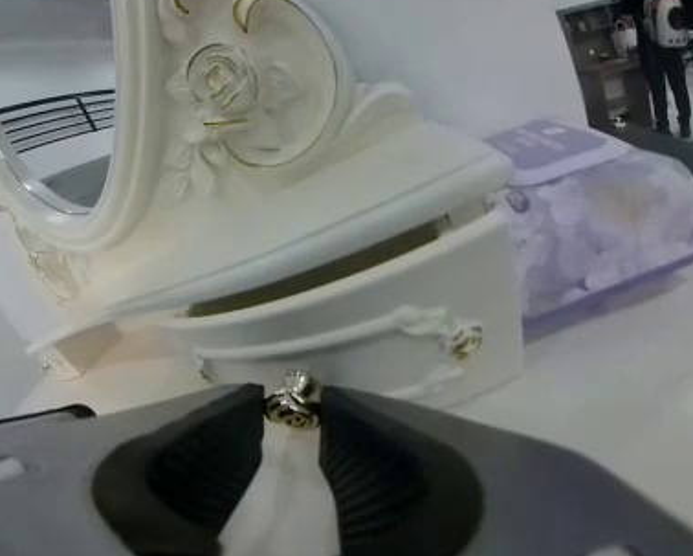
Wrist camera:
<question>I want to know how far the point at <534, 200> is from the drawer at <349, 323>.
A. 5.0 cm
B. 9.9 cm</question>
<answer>B.</answer>
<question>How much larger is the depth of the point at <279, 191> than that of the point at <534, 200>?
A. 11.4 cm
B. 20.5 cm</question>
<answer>A.</answer>
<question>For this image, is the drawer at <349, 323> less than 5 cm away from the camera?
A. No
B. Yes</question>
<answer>A.</answer>
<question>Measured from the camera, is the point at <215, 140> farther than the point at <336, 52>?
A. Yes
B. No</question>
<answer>A.</answer>
